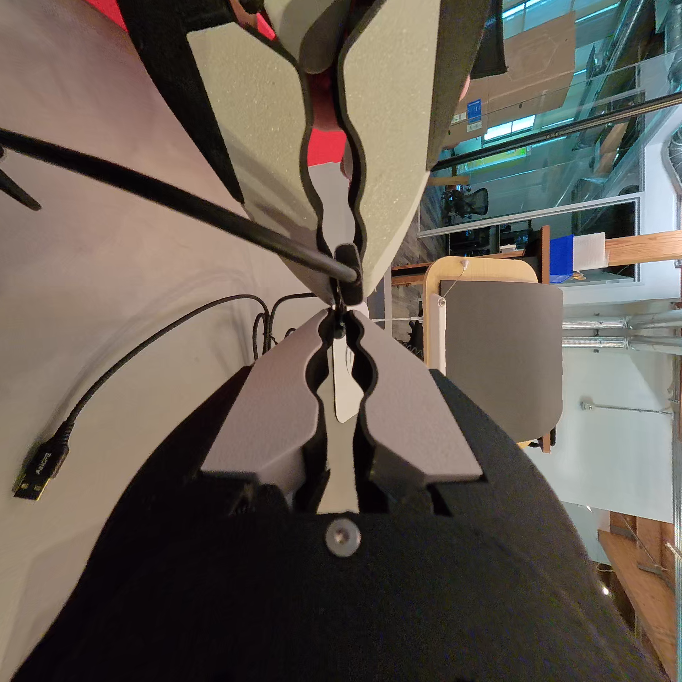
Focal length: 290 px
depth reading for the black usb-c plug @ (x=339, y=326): 0.4 ft
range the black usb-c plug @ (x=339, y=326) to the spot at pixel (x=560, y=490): 17.6 ft
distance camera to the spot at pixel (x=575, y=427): 12.8 ft
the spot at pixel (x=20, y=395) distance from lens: 0.5 ft
